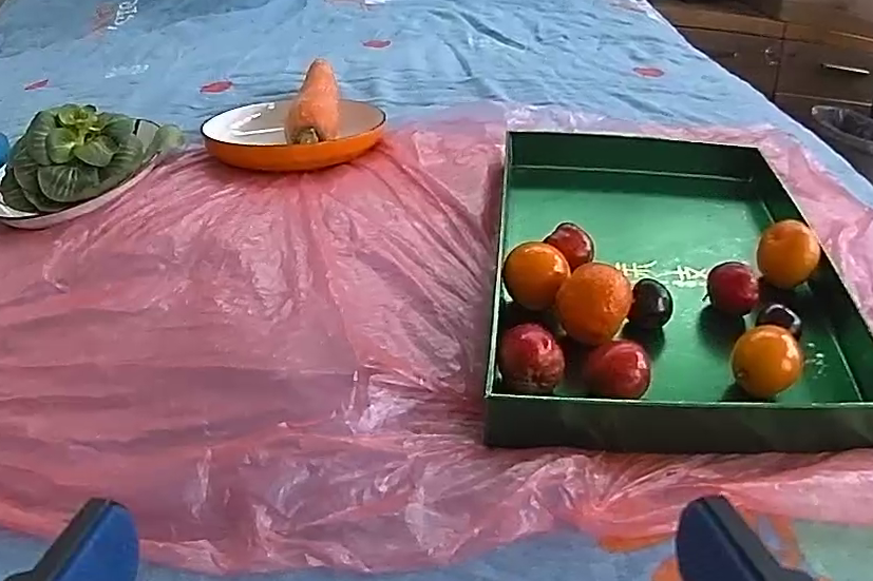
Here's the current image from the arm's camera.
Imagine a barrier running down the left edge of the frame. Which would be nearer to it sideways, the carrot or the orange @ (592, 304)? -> the carrot
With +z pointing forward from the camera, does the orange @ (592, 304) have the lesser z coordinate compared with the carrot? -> yes
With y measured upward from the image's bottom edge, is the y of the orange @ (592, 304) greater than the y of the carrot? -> no
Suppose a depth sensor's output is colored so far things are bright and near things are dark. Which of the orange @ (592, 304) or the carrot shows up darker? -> the orange
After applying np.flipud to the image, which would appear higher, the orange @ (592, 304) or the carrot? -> the orange
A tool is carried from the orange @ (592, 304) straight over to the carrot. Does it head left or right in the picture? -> left
